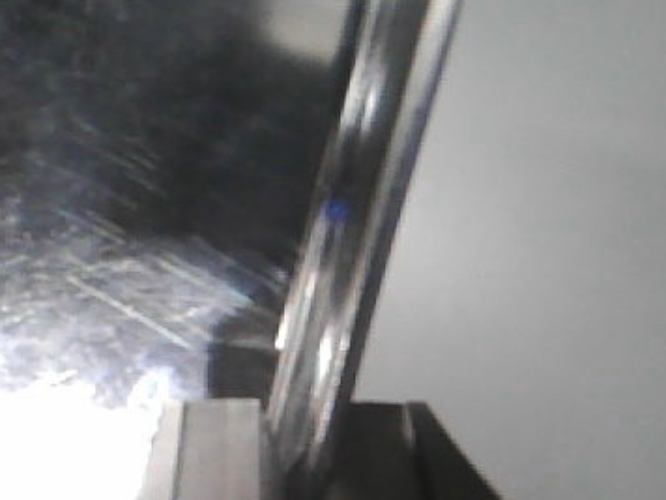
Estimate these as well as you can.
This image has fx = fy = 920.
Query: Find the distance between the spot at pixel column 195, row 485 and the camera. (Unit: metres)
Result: The distance between the lens and the spot at pixel column 195, row 485 is 0.097 m.
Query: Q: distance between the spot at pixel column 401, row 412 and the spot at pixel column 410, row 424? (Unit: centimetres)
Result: distance from the spot at pixel column 401, row 412 to the spot at pixel column 410, row 424 is roughly 0.3 cm
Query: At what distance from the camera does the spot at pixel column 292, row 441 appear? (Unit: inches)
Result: In this image, the depth of the spot at pixel column 292, row 441 is roughly 4.5 in.
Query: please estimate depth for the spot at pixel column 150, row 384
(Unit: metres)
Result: From the lens, the spot at pixel column 150, row 384 is about 0.149 m away.
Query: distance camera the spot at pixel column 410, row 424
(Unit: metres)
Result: Along the camera's viewing axis, the spot at pixel column 410, row 424 is 0.109 m out.
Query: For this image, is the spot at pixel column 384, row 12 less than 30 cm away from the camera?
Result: Yes.
